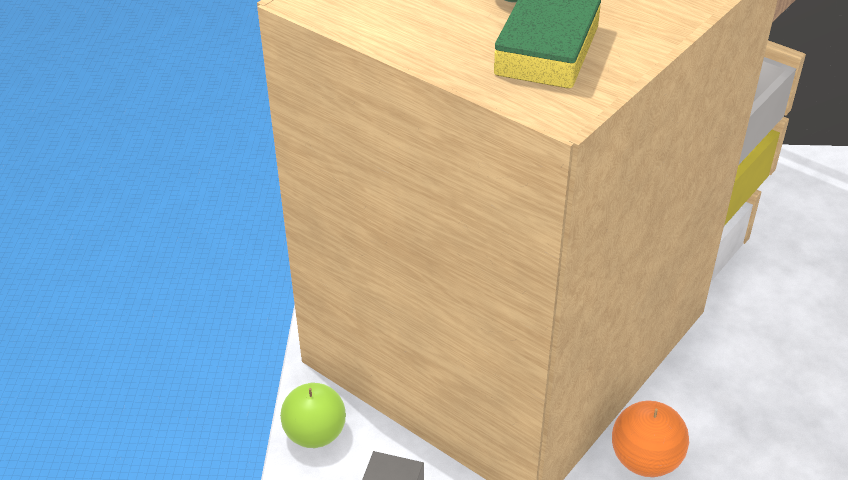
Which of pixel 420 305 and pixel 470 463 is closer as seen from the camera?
pixel 420 305

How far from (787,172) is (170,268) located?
49.76 inches

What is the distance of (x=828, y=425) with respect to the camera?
107.8cm

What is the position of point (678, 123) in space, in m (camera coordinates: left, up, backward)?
(-0.201, 0.092, -0.866)

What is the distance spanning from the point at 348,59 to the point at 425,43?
0.194 feet

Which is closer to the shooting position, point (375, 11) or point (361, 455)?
point (375, 11)

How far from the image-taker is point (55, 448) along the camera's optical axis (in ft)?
6.099

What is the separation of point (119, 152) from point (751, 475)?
178.5cm

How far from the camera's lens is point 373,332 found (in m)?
1.019

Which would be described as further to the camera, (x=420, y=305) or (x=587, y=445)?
(x=587, y=445)

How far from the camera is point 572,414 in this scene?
3.177 feet

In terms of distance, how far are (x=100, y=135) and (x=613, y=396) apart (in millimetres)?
1767

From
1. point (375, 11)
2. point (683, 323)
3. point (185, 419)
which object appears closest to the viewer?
point (375, 11)

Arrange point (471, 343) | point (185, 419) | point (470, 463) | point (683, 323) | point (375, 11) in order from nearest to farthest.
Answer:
1. point (375, 11)
2. point (471, 343)
3. point (470, 463)
4. point (683, 323)
5. point (185, 419)

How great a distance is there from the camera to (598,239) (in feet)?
2.730

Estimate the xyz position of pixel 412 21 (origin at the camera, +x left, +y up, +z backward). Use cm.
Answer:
(0.9, 16.8, -84.2)

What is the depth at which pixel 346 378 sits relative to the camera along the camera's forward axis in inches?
43.37

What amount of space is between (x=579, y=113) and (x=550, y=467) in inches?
14.62

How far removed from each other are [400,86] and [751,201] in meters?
0.568

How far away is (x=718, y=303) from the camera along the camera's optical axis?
3.943ft

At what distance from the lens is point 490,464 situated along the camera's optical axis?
1014 mm

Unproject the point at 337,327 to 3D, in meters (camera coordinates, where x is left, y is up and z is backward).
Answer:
(0.083, -0.084, -1.057)

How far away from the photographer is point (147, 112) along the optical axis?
2572 millimetres
